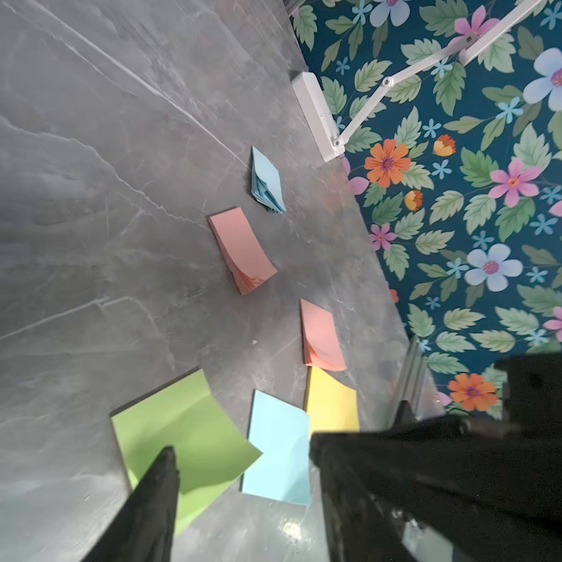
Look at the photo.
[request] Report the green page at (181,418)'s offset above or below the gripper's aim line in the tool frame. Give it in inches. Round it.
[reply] Down: 4 inches.
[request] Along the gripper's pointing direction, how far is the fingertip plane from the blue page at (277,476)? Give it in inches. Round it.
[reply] 4 inches.
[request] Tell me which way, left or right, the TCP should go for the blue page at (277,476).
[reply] Right.
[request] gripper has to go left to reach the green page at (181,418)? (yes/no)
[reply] Yes.
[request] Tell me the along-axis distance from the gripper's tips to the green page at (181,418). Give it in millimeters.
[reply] 95 millimeters.
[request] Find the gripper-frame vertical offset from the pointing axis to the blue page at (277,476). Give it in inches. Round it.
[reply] Down: 7 inches.
